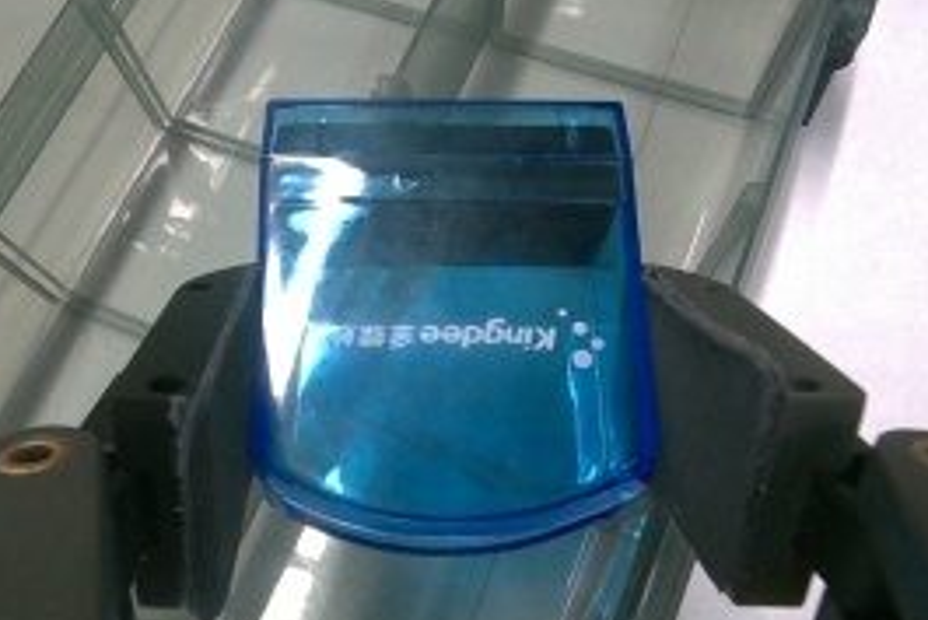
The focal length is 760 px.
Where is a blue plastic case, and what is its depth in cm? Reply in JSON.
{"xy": [460, 432], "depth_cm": 9.7}
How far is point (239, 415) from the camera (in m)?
0.094
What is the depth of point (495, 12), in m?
0.177
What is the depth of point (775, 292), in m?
0.157
